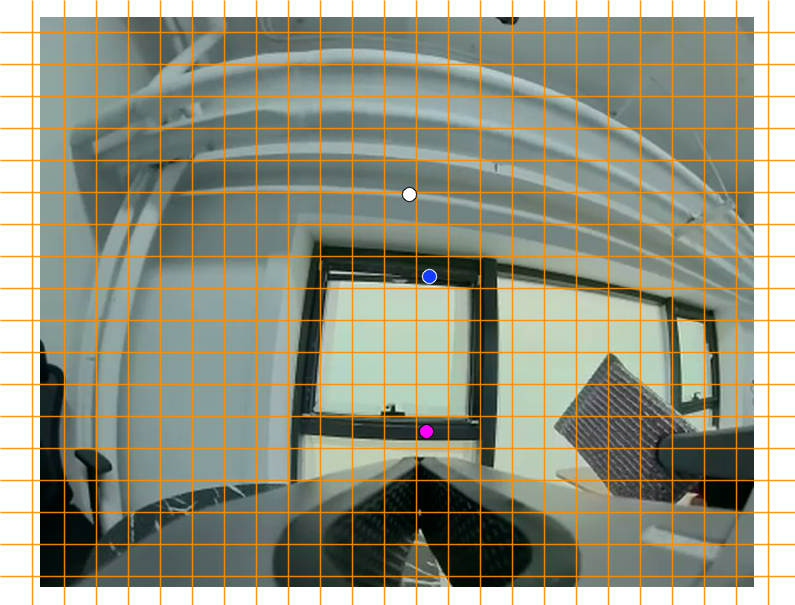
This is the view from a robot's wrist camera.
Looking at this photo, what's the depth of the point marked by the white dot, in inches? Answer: The photo places the point marked by the white dot at a depth of 44.3in.
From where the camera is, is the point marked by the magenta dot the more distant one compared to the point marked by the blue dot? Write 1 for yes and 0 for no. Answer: 0
